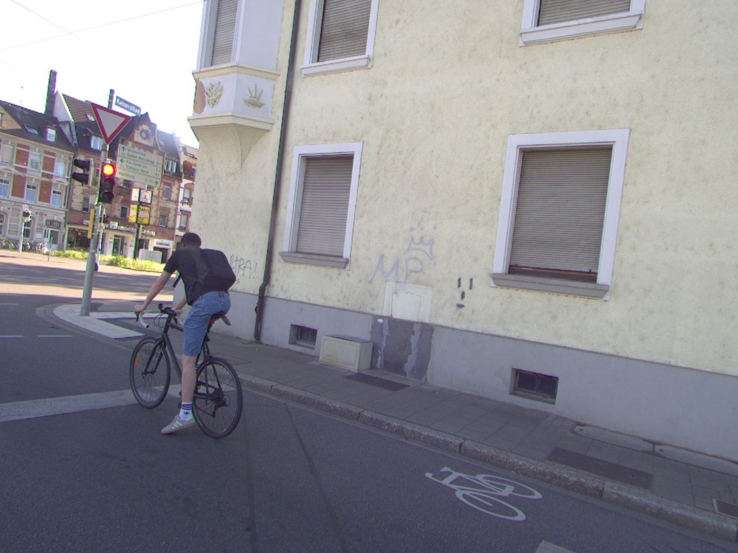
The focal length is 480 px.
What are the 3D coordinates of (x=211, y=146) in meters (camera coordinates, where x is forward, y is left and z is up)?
(9.98, 3.23, 2.57)

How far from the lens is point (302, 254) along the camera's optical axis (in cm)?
889

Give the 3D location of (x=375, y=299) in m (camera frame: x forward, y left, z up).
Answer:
(7.85, -0.10, -0.36)

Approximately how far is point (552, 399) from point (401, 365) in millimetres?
3267

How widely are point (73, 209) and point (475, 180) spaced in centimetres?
6039

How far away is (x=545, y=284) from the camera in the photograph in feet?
20.7

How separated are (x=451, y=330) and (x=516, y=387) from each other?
3.90 feet

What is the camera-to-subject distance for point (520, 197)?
6839 millimetres

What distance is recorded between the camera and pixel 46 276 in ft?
62.3

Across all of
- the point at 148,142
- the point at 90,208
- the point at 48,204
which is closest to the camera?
the point at 48,204

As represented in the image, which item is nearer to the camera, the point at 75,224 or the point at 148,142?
the point at 75,224

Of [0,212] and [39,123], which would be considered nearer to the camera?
[0,212]

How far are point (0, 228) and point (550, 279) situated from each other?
6399 centimetres

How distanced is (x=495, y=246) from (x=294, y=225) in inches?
150

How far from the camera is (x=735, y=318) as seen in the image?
5.33 meters

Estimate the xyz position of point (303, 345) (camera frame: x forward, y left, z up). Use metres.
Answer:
(8.70, 1.18, -1.20)

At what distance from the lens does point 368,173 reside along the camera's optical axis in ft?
26.4

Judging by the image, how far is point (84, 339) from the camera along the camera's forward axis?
806cm

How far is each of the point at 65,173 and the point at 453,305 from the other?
60.5 m

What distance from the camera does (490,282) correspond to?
6855 millimetres

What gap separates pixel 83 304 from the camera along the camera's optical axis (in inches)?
479

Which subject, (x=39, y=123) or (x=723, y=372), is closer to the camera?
(x=723, y=372)

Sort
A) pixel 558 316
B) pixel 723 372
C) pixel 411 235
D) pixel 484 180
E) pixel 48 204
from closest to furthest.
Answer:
pixel 723 372 → pixel 558 316 → pixel 484 180 → pixel 411 235 → pixel 48 204
